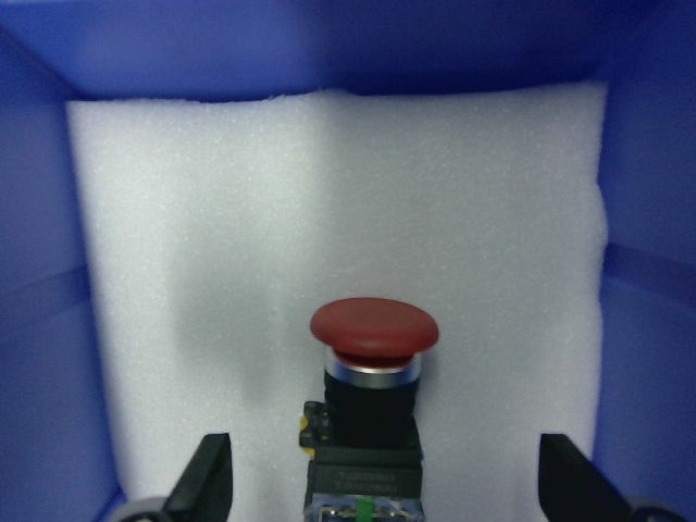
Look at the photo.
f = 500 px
the glossy red mushroom-capped button camera depth:
0.143m
the glossy red mushroom-capped button offset from gripper (L/R):
Left 0.008m
left or right from the gripper to the blue bin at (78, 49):
Left
